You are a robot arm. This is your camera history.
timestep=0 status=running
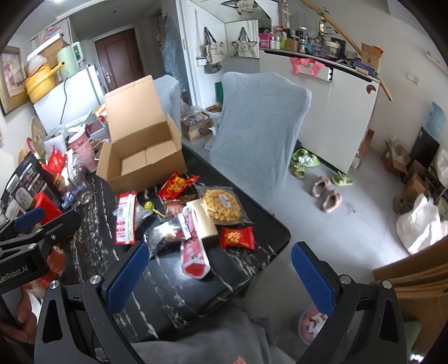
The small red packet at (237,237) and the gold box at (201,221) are eight centimetres apart.
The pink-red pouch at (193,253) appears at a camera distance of thirty-one centimetres.
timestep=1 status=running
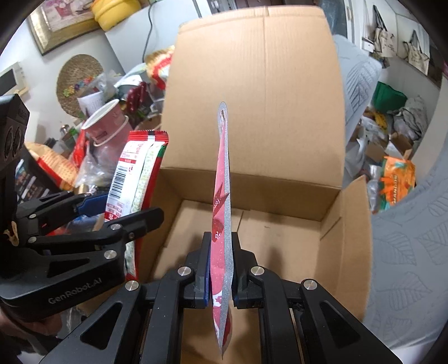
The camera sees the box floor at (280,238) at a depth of twenty-two centimetres.
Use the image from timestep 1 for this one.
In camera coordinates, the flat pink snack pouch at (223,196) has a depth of eight centimetres.
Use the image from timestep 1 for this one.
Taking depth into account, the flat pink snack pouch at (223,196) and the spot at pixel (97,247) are eight centimetres apart.
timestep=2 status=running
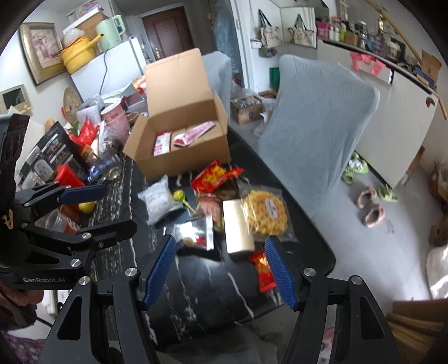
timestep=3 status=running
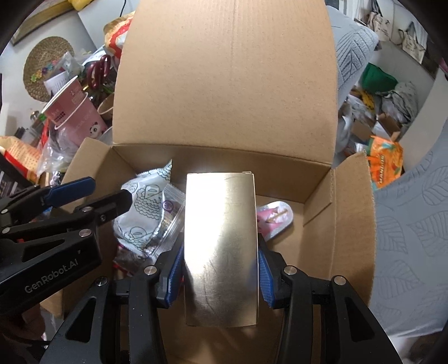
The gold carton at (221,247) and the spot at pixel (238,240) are one centimetre apart.
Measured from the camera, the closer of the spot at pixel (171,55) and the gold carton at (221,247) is the gold carton at (221,247).
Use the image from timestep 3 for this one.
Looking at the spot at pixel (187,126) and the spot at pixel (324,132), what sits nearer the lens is the spot at pixel (324,132).
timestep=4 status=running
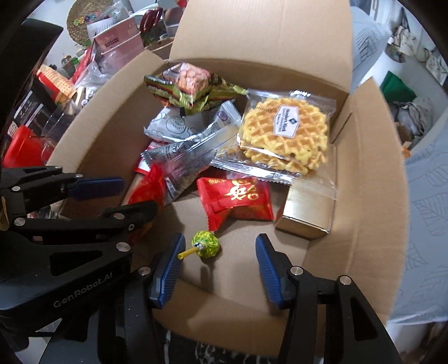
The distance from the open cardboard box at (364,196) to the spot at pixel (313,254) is seven centimetres.
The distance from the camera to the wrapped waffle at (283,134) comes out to thirteen centimetres.
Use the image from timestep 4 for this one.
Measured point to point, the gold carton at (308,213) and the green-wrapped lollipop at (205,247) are nine centimetres apart.
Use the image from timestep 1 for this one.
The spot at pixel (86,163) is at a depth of twenty-five centimetres.
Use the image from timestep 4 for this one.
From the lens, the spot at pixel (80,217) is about fourteen centimetres away.
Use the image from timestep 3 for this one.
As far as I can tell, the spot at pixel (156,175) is seventeen centimetres from the camera.
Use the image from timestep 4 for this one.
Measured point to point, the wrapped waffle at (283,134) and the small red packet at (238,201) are seven centimetres apart.
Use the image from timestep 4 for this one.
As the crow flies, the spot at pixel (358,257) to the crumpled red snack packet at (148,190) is sixteen centimetres.
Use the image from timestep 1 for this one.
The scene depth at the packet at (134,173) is thirteen centimetres.
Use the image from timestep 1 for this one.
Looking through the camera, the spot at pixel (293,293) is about six centimetres away.
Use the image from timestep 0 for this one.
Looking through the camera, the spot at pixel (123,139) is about fifty-six centimetres away.
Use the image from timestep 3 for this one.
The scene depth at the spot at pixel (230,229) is ten centimetres.
